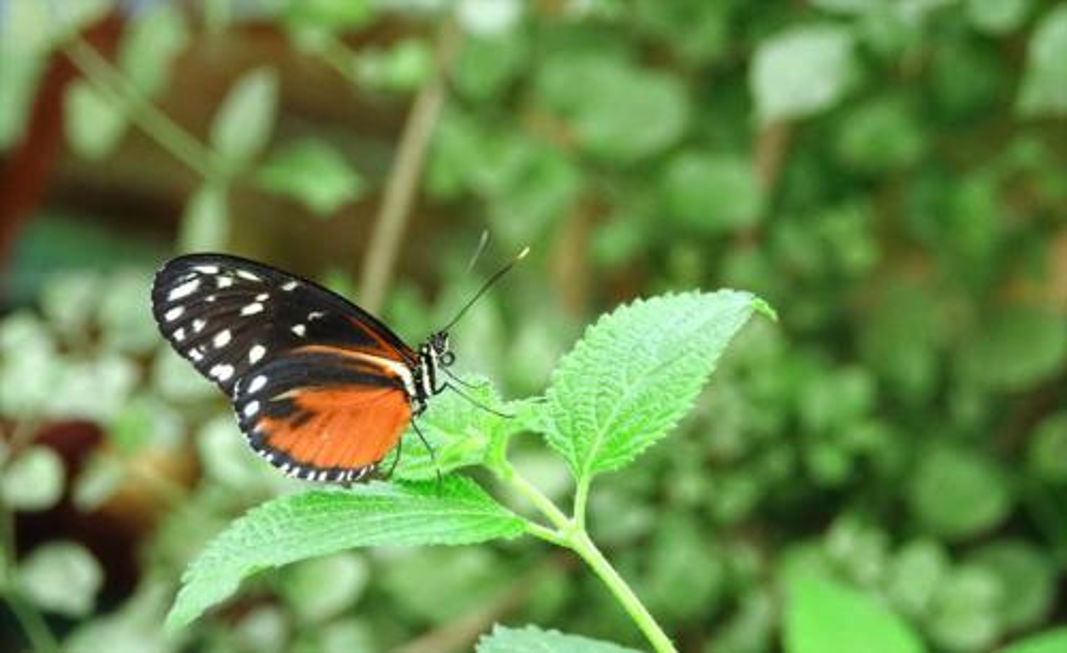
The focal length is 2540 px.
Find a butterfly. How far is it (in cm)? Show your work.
Pixel: (301, 361)
Endpoints: (152, 289), (417, 417)
Apparent span = sqrt((417 - 152)**2 + (417 - 289)**2) = 294 px
Actual span ~ 4.0 cm
Distance from the camera = focal length * actual span / apparent span = 2540 * 4.0 / 294 = 34.6 cm
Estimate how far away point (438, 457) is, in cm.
28.6
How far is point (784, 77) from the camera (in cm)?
51.0
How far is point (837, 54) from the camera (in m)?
0.516
